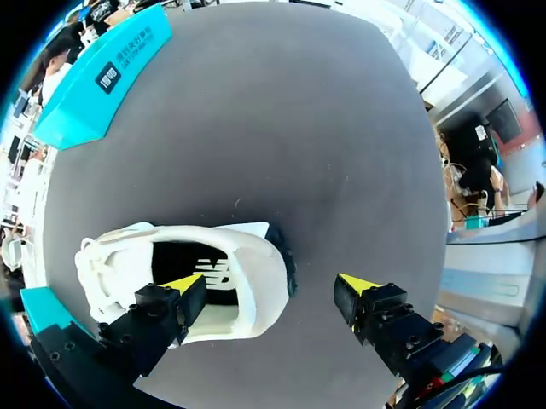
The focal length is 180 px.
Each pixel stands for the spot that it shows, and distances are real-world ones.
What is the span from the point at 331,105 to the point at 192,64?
0.890 feet

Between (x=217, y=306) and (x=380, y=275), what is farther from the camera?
(x=380, y=275)

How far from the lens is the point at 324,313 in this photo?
7.25 inches

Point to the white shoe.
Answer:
(128, 261)

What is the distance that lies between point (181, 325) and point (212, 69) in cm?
35.0

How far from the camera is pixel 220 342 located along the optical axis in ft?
0.572

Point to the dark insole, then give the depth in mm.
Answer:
[213,268], 148 mm

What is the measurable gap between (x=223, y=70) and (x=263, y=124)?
0.483 ft

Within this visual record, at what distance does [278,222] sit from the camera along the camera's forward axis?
199 millimetres

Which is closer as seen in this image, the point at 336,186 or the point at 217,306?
the point at 217,306

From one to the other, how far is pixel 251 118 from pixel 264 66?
0.409 feet

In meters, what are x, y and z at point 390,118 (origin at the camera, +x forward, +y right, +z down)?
(0.228, 0.201, -0.154)

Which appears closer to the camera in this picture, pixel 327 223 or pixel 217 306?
pixel 217 306

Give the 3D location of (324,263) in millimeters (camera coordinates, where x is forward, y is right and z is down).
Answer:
(193, 61, 63)

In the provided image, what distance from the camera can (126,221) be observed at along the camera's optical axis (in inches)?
7.58

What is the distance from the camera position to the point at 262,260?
10.1cm

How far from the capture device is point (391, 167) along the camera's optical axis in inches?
8.41

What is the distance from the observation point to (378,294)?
0.066m

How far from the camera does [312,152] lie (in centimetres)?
21.3
